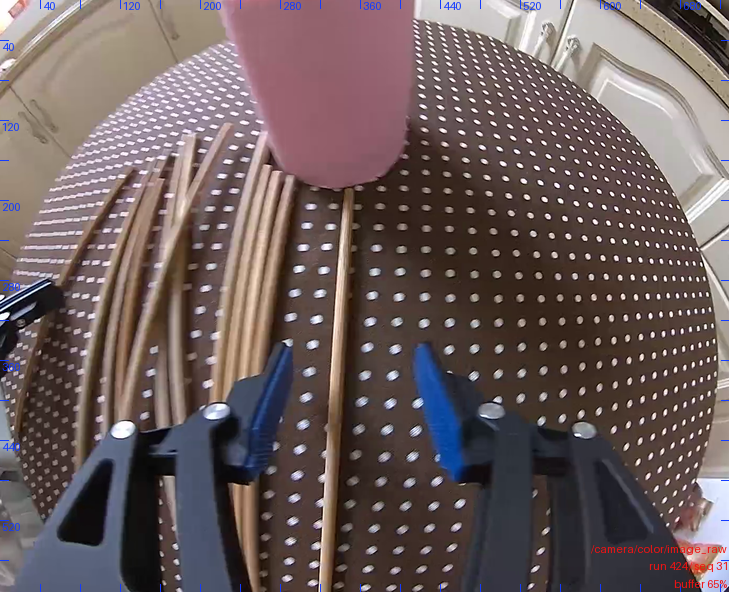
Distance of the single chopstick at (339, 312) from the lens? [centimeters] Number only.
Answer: 12
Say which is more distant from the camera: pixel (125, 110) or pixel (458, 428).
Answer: pixel (125, 110)
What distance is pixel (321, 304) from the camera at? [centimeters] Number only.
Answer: 13
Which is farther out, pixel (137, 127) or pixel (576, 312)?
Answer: pixel (137, 127)
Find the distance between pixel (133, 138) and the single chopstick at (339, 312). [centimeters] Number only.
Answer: 19
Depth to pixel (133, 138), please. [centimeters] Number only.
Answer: 16
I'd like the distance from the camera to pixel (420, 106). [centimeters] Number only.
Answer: 16
